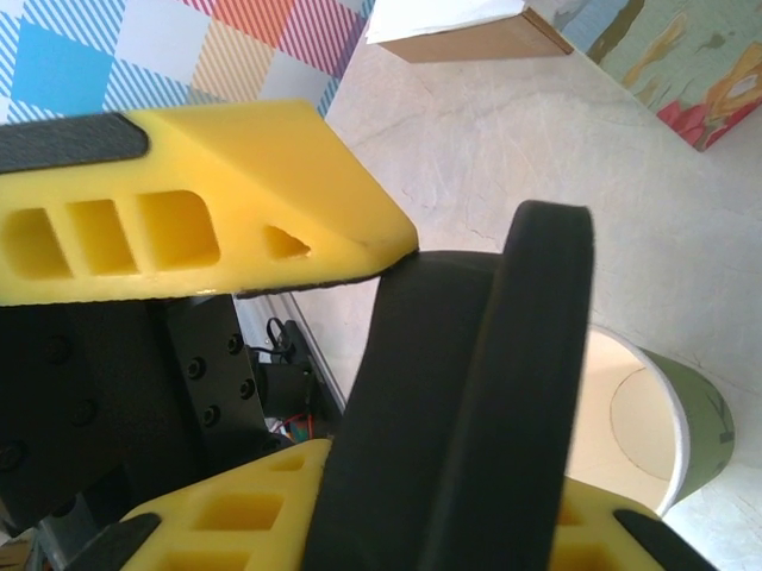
### L/R offset to the cup @ (655,433) from the tips?
right 15.5 cm

